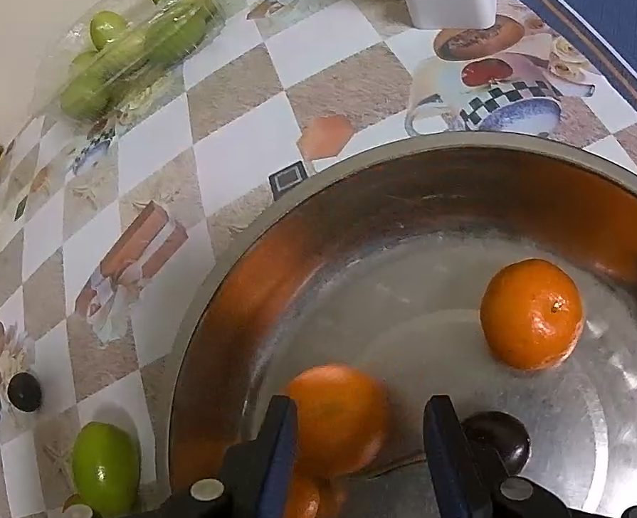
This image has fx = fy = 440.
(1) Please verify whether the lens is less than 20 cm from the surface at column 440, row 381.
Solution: Yes.
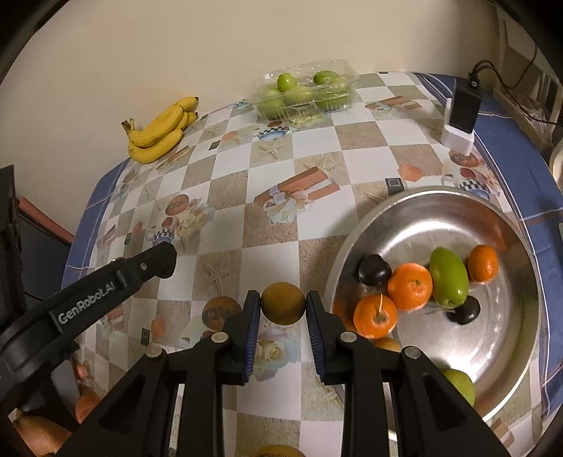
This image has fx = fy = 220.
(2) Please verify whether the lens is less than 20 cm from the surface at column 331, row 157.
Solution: No.
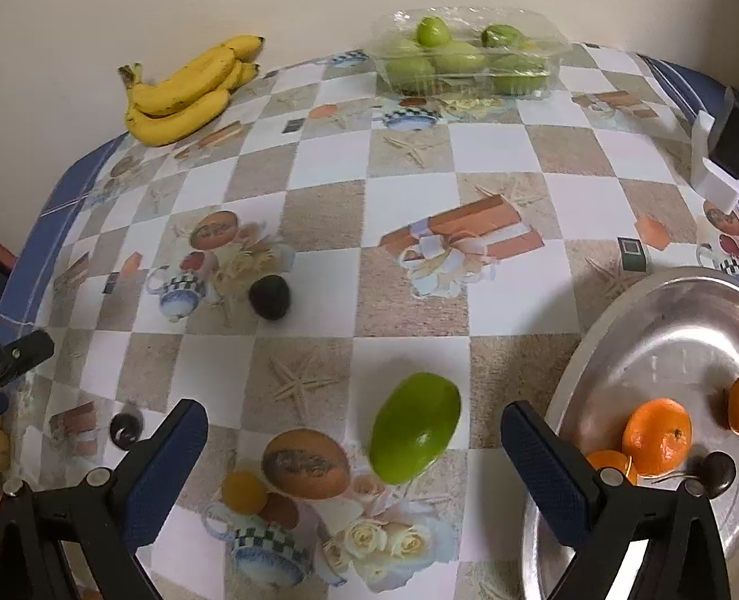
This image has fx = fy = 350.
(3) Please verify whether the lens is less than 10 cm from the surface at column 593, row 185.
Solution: No.
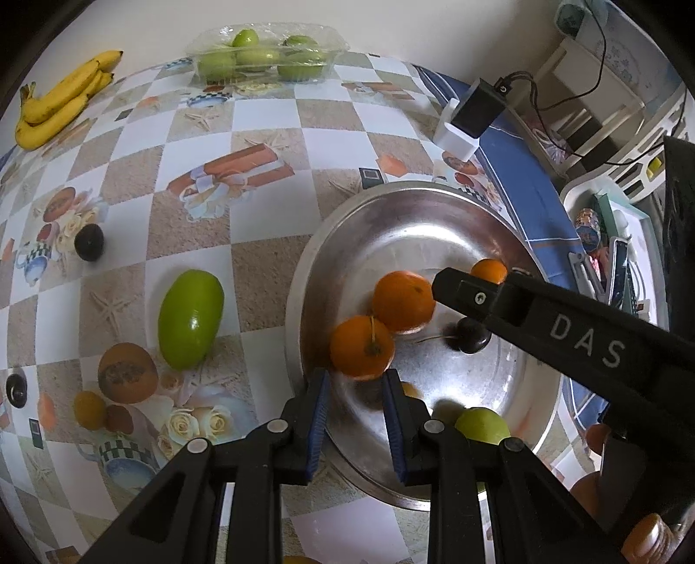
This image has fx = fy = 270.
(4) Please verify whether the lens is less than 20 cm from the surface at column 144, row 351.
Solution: Yes.
